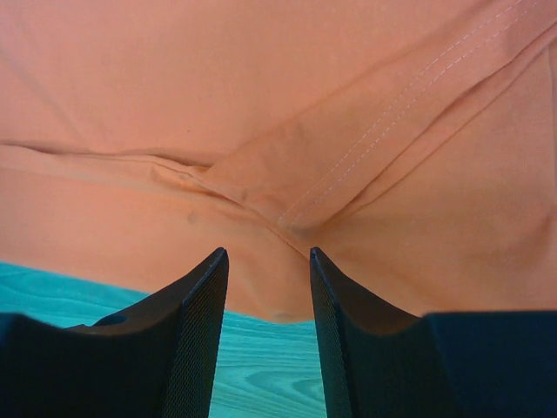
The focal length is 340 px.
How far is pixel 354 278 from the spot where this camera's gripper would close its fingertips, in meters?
0.071

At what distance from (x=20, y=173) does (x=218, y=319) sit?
25.2cm

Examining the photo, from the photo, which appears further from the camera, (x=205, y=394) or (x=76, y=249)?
(x=76, y=249)

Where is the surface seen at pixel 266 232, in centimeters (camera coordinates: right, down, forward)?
(-0.9, 1.4, 21.1)

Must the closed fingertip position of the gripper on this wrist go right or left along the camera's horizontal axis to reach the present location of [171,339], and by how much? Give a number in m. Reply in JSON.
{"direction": "left", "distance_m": 0.018}

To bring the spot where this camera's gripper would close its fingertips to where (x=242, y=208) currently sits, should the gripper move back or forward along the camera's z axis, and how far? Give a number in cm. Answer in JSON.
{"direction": "forward", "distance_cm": 6.1}

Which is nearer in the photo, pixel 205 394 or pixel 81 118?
pixel 205 394

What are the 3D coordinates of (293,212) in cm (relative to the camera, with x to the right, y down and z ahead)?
(0.7, 0.1, 19.1)

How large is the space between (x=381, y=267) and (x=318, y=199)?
52 millimetres

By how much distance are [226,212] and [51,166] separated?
0.507 feet

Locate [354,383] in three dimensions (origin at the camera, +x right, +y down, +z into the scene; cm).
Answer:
(1.4, 3.3, 6.4)

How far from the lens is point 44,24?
0.768ft

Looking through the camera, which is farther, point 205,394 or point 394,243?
point 394,243

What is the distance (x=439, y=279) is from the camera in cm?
18.3

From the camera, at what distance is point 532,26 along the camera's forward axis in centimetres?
14.6

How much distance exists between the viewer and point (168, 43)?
0.206m

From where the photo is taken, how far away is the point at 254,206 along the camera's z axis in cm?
19.6

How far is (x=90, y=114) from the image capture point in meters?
0.239

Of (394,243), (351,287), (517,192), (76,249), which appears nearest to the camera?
(351,287)

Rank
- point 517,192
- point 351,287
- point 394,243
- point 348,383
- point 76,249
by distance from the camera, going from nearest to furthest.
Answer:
point 348,383 < point 351,287 < point 517,192 < point 394,243 < point 76,249

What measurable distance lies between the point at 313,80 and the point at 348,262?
10.3 centimetres

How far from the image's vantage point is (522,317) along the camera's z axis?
34mm

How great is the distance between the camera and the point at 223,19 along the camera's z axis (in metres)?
0.191

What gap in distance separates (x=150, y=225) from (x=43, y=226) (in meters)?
0.114

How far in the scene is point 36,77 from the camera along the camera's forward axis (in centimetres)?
24.8

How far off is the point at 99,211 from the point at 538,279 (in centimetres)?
28.1

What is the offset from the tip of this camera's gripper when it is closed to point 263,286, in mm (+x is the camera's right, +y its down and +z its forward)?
(-5, 29, 70)
